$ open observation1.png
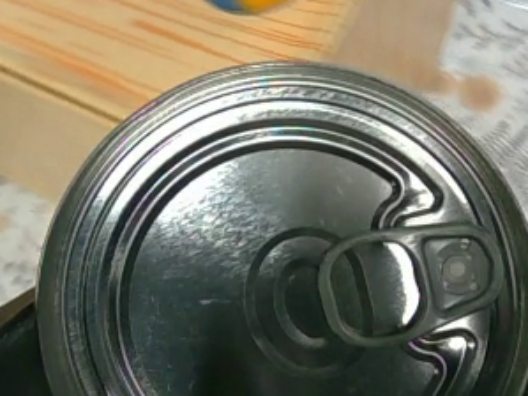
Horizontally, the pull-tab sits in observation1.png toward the right.
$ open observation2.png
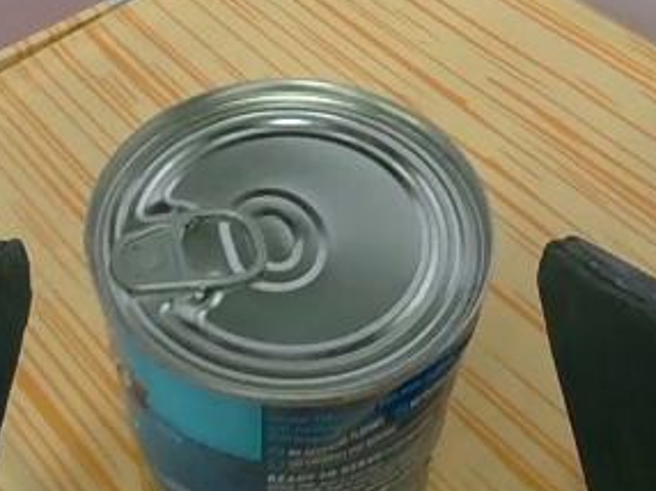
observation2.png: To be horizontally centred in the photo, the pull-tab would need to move right.
